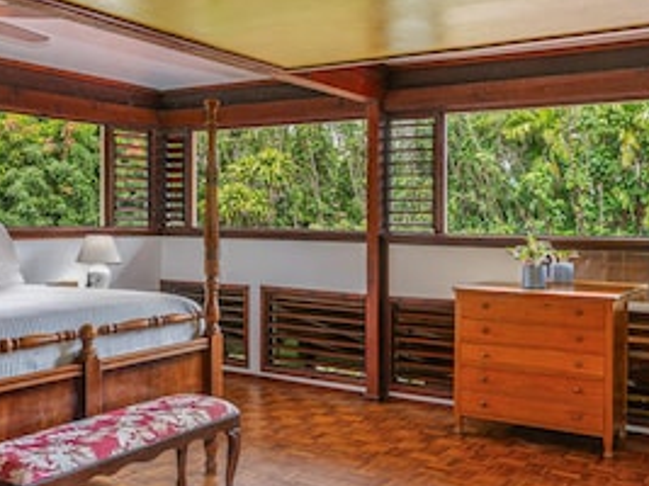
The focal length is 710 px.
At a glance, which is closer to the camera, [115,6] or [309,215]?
[115,6]

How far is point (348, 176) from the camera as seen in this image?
587 centimetres

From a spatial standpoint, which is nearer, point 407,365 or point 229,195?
point 407,365

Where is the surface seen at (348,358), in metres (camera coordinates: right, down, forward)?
(0.21, 0.86, 5.37)

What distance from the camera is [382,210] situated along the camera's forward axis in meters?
5.05

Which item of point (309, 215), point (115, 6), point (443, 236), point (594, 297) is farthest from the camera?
point (309, 215)

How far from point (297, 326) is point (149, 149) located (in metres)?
2.08

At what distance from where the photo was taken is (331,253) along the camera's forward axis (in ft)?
17.7

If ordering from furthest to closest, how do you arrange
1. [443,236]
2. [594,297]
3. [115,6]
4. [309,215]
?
[309,215] > [443,236] > [594,297] > [115,6]

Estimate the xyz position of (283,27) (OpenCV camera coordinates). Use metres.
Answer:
(-0.17, -0.96, 3.22)

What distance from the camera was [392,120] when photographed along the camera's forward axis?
16.6 feet

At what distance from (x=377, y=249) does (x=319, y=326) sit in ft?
2.76

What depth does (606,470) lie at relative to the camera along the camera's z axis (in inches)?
137

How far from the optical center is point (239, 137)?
628 cm

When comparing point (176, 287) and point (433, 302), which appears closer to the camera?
point (433, 302)

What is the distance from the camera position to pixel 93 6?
2.97 meters

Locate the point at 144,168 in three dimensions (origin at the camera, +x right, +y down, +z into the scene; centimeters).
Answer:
(-148, -63, 635)

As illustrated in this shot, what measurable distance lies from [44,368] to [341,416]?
6.79 ft

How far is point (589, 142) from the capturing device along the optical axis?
194 inches

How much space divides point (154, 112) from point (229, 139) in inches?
25.7

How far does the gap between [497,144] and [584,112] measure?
697 mm

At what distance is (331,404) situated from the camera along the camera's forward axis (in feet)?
16.2

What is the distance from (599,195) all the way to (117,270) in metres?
3.88
